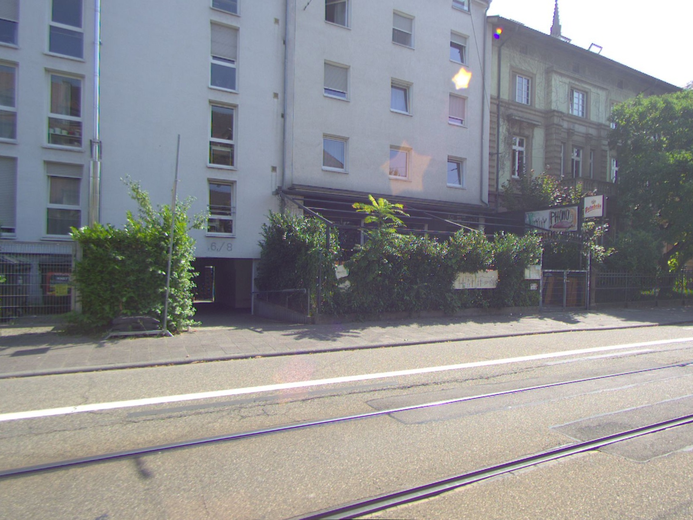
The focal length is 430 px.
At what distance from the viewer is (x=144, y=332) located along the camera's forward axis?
8745mm

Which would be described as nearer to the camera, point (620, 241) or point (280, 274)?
point (280, 274)

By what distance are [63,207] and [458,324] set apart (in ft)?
40.9

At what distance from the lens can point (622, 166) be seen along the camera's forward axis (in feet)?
66.2

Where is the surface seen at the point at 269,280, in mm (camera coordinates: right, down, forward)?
(-2561, 655, 14363)

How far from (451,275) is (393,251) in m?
2.62

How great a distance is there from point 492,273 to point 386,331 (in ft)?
17.9

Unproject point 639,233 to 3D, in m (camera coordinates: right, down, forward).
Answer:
(12.10, -1.06, 16.97)

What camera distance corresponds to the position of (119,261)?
916 cm

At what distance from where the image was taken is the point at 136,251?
368 inches

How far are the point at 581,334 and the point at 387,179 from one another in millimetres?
10750

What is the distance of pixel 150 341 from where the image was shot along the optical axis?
8480mm

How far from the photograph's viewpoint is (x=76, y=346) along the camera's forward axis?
791 centimetres

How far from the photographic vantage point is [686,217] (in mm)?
16705

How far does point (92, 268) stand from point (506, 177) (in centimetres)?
1936

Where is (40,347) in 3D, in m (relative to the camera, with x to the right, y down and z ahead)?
(-5.36, 1.48, 7.77)

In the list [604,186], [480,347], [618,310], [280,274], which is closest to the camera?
[480,347]

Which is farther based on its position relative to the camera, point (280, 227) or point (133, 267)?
point (280, 227)

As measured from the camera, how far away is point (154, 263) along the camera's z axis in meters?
9.52

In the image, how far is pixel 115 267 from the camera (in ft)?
29.5

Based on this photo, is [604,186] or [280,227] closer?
[280,227]

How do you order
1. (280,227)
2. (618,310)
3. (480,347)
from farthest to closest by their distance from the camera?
(618,310) → (280,227) → (480,347)

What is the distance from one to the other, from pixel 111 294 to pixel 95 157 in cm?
696
